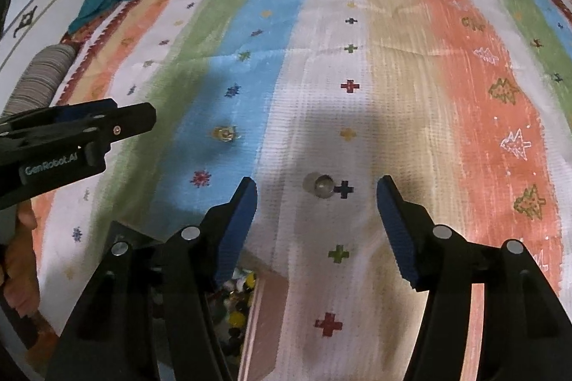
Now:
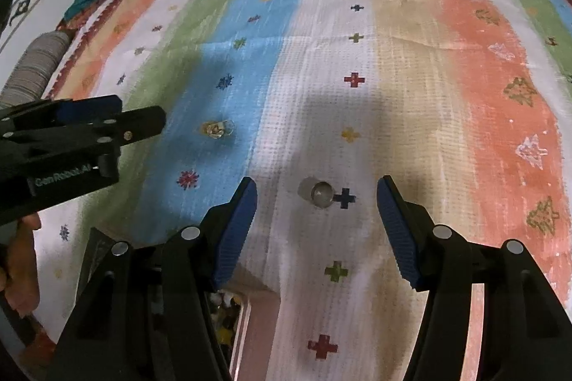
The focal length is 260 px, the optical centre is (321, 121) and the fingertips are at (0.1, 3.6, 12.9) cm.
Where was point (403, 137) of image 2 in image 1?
[395, 135]
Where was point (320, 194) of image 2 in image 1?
[322, 187]
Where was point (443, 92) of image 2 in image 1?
[430, 94]
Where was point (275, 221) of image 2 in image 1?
[282, 212]
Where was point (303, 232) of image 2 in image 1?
[308, 220]
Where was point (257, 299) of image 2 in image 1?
[268, 282]
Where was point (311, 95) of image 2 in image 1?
[311, 101]
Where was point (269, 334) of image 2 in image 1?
[279, 315]
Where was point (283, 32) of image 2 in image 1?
[284, 45]
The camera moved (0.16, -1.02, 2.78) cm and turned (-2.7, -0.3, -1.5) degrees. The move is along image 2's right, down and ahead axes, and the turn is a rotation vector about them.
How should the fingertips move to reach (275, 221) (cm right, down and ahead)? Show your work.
Match in image 1: (282, 212)
Lens distortion: small
Corrected for the turn = (282, 212) rotated by (2.7, 0.3, 1.5) degrees = (282, 197)
Disparity in y = 197 - 221 = -24 px
Pixels from centre = 197 - 121 = 76 px
Depth = (focal length * move down - pixels from centre * move ahead) / disparity = (260 * (-1.02) - 76 * 2.78) / (-24) = (-265.2 - 211.28) / (-24) = -476.48 / (-24) = 19.9 cm
Right of the camera ~ -3.8 cm
Down from the camera ~ 8.1 cm
Offset = (right, down, depth) - fingertips = (-3.8, 8.1, 19.9) - (0.1, 3.6, 12.9) = (-3.9, 4.5, 7.0) cm
Would the fingertips close on that exact spot? no
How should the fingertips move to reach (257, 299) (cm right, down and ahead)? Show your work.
Match in image 1: (268, 282)
Lens distortion: too large to triangulate
Estimated depth ~ 11.9 cm
Right of the camera ~ -3.6 cm
Down from the camera ~ 10.2 cm
Offset = (right, down, depth) - fingertips = (-3.6, 10.2, 11.9) - (0.1, 3.6, 12.9) = (-3.7, 6.6, -1.0) cm
Would the fingertips close on that exact spot? no
